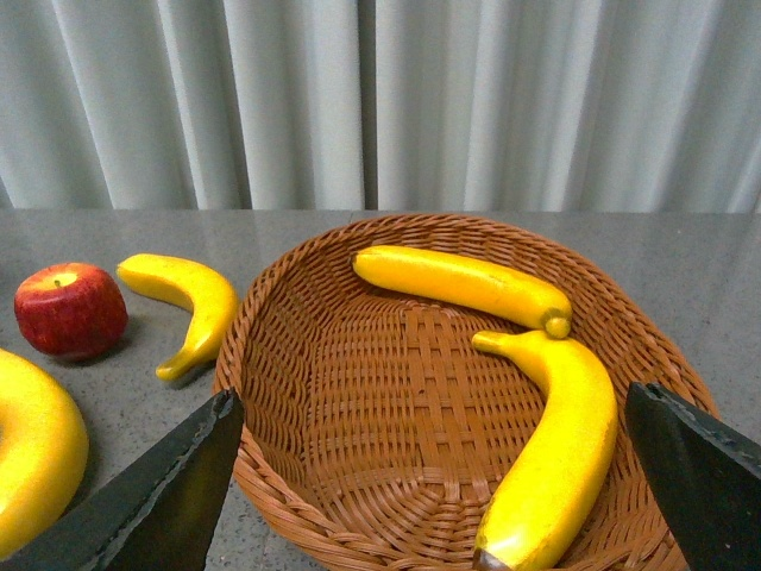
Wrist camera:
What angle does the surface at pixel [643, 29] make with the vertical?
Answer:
Around 4°.
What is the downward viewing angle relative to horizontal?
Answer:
Around 29°.
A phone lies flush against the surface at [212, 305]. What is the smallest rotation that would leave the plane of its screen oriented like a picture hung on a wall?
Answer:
Around 86°.
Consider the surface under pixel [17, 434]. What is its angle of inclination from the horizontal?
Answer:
Around 3°.
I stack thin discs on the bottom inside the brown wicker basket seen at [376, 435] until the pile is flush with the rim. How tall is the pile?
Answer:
Around 5.7cm.
